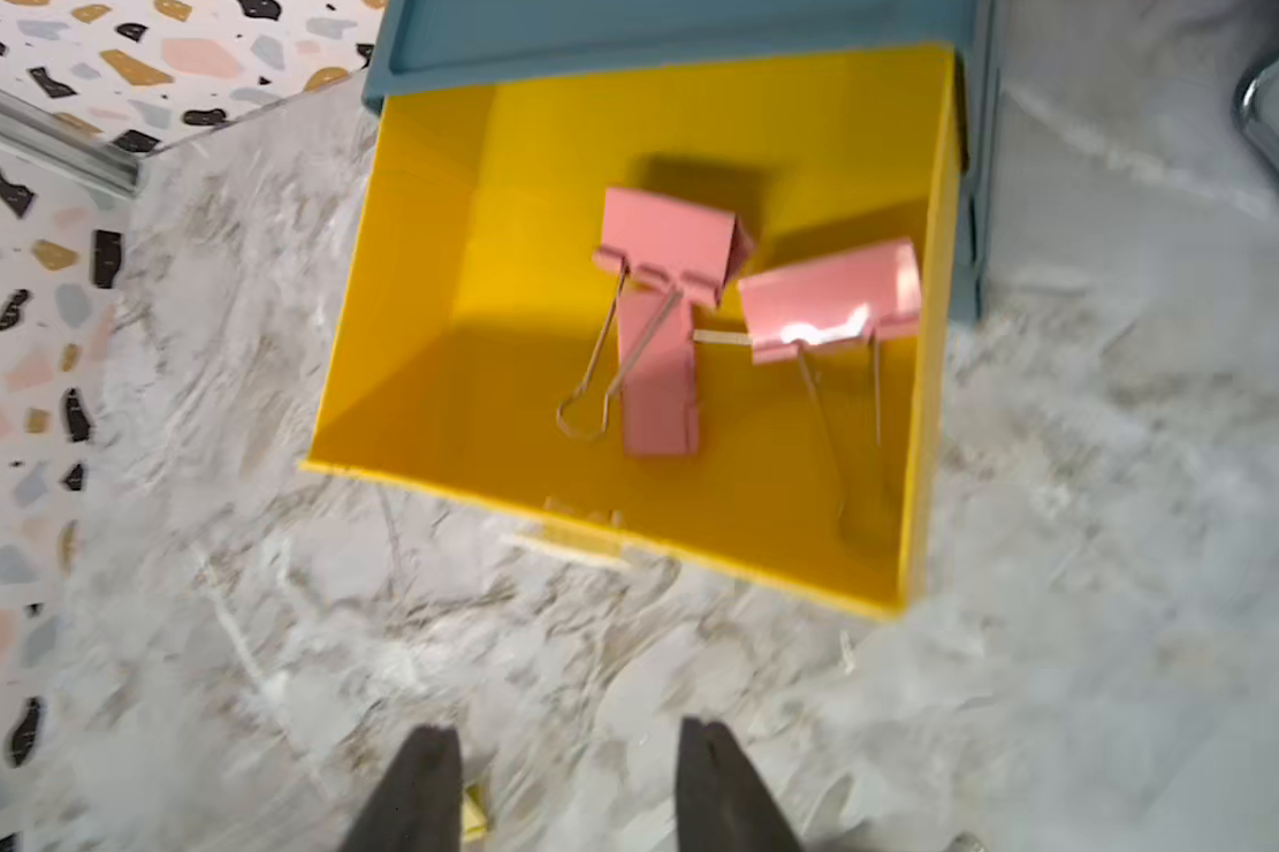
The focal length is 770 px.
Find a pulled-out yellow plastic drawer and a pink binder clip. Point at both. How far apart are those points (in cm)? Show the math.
Pulled-out yellow plastic drawer: pixel (821, 141), depth ≈ 25.3 cm
Pink binder clip: pixel (675, 246), depth ≈ 24.5 cm
Gap in the image plane ≈ 5.9 cm
Depth gap = 25.3 - 24.5 = 0.8 cm
Distance = sqrt(gap in the image plane^2 + depth gap^2) = sqrt(5.9^2 + 0.8^2) = 6.0 cm
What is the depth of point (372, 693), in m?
0.47
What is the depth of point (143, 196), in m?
0.73
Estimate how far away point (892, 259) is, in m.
0.22
